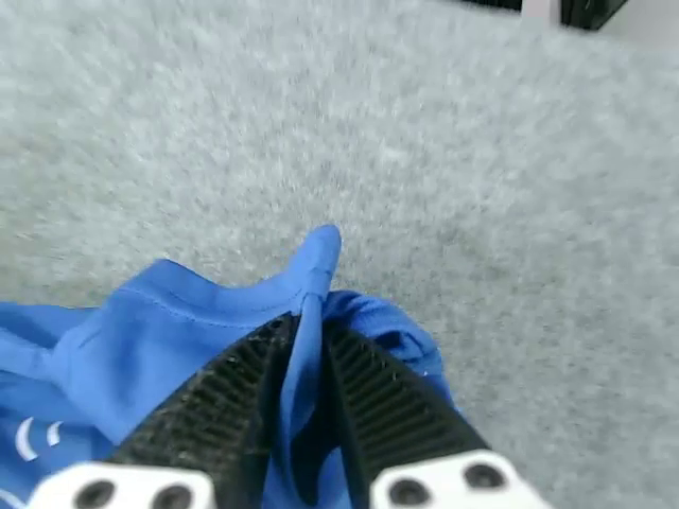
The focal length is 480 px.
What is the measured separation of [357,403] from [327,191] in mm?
171

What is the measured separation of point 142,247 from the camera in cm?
24.9

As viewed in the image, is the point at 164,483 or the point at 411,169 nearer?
the point at 164,483

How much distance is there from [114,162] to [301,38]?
12.6cm

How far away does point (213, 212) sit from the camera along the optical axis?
0.254m

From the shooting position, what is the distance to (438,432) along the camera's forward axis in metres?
0.088

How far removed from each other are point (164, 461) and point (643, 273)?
25.8cm

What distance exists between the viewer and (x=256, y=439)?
0.093m

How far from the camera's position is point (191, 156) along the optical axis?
26.0cm

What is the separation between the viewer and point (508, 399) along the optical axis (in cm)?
23.9

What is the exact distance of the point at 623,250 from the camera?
256mm

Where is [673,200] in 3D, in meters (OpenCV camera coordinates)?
(0.184, -0.025, 0.262)

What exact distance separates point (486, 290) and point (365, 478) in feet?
0.610

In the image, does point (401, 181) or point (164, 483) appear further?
point (401, 181)

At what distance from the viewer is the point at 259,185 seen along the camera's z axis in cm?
25.8

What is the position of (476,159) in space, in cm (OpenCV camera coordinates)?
(7.9, -4.8, 26.5)

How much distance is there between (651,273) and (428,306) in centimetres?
12.0

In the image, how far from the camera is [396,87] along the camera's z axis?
27.3 cm

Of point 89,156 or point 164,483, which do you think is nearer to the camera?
point 164,483

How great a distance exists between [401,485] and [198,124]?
232 mm

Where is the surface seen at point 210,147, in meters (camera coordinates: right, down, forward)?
(-0.066, -0.054, 0.262)
